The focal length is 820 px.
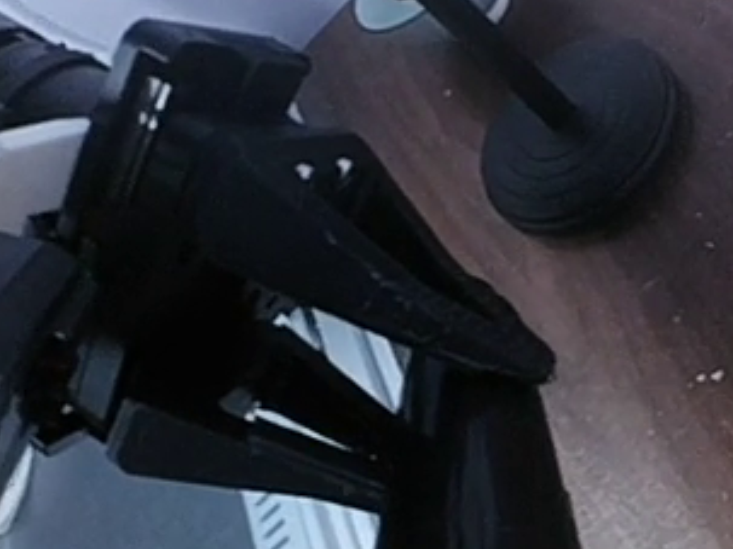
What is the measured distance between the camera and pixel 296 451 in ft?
0.549

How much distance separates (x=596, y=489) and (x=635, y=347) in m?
0.061

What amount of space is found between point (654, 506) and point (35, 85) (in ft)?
0.823

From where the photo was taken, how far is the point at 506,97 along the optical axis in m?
0.453

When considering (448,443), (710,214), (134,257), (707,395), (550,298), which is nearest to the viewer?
(448,443)

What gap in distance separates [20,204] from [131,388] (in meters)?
0.047

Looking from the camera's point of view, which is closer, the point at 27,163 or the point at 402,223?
the point at 27,163

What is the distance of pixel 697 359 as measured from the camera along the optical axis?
299mm

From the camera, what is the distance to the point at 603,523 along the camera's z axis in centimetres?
30.0

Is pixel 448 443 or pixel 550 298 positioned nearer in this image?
pixel 448 443

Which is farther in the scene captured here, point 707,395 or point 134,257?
point 707,395

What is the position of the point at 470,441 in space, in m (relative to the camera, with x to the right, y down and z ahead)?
(0.017, 0.028, 0.135)

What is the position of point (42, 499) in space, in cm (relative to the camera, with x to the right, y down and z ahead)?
(-29.0, 19.6, 67.3)

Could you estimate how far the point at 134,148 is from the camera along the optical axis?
0.505 ft

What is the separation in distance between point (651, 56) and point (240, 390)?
0.907 ft

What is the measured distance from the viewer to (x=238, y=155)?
149 millimetres

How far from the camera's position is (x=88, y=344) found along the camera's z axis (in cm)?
16.5

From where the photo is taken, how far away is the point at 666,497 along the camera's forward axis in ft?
0.936

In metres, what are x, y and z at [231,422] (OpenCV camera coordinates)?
(-0.029, 0.031, 0.168)

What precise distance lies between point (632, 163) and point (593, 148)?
0.075 feet

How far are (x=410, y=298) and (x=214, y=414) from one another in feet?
0.165

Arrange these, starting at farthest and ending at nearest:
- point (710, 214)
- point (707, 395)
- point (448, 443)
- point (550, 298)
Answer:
point (550, 298) → point (710, 214) → point (707, 395) → point (448, 443)

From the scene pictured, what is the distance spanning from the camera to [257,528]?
44.4cm
